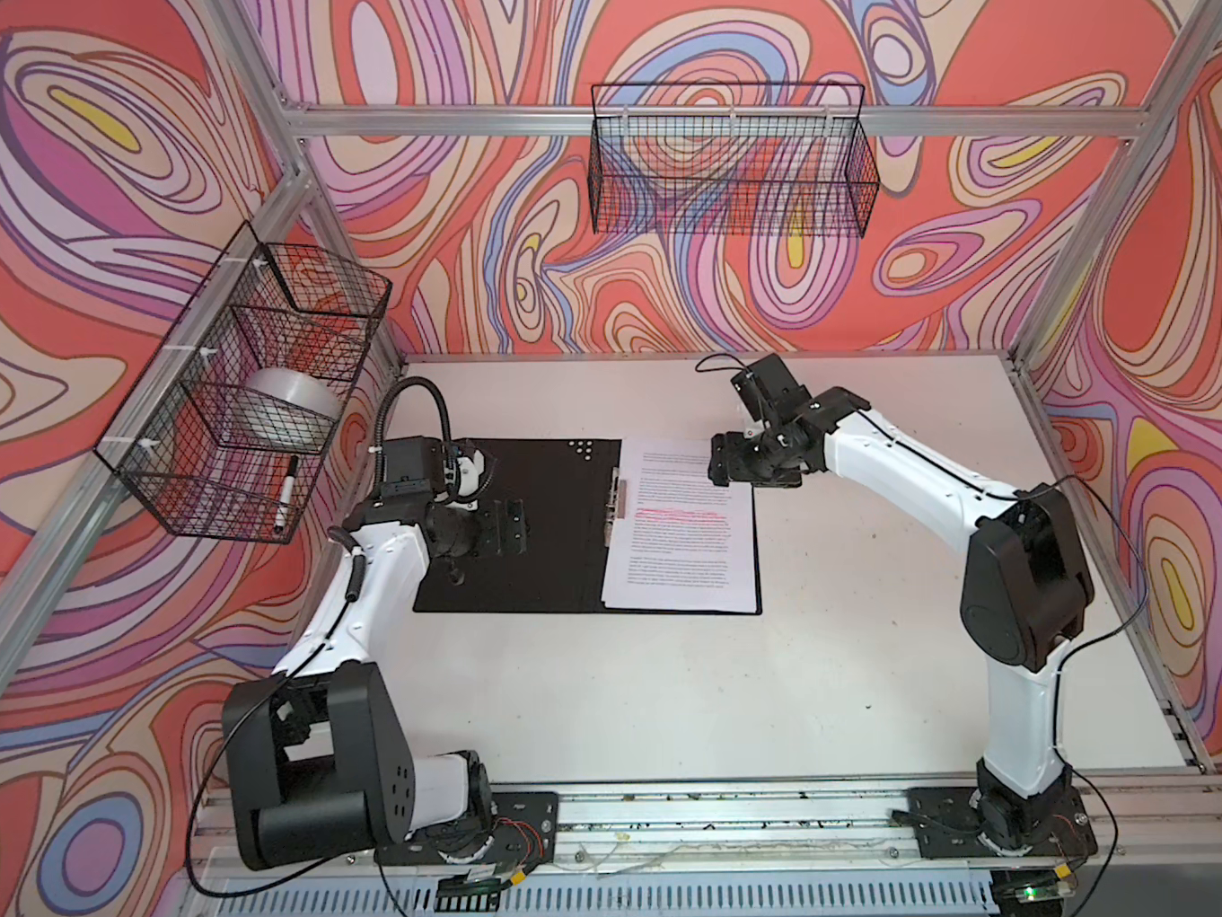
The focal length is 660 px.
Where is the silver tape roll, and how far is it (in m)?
(294, 409), 0.713 m
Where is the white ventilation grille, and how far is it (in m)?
(949, 899), 0.710 m
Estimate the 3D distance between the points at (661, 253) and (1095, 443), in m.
0.779
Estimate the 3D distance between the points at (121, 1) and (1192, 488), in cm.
136.2
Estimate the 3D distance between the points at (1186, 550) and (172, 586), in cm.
124.4
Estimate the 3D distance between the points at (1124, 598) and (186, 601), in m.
1.251
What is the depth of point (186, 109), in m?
0.759
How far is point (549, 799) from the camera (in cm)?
76.0
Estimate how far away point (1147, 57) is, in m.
0.875
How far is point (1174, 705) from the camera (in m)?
0.884
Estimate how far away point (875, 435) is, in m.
0.630
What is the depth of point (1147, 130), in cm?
92.8
